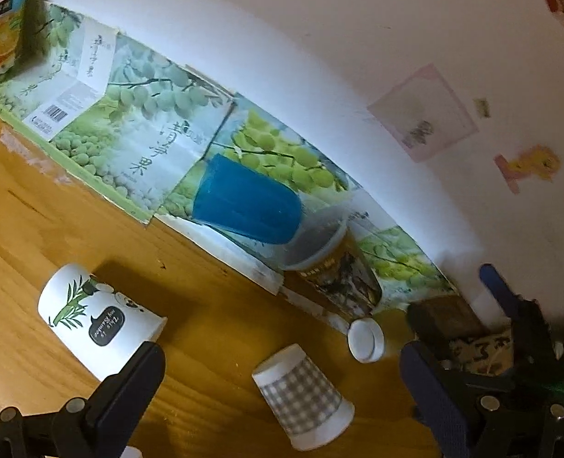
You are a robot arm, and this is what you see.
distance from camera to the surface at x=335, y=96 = 0.216 m
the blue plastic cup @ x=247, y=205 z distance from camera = 0.269 m
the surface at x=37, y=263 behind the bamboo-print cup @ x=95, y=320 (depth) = 0.032 m
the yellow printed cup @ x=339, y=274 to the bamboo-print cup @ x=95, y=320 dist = 0.215 m
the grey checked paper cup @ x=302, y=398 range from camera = 0.204 m
